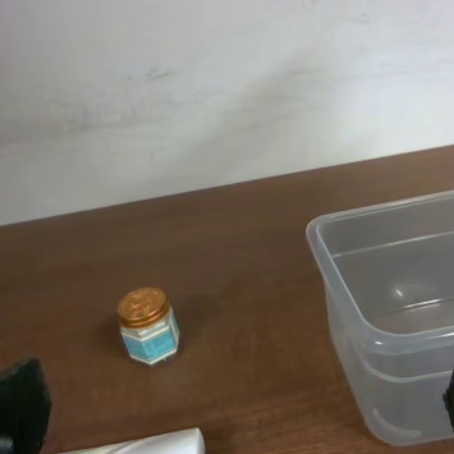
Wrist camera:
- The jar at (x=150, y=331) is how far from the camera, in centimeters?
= 31.5
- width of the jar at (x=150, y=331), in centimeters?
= 4.3
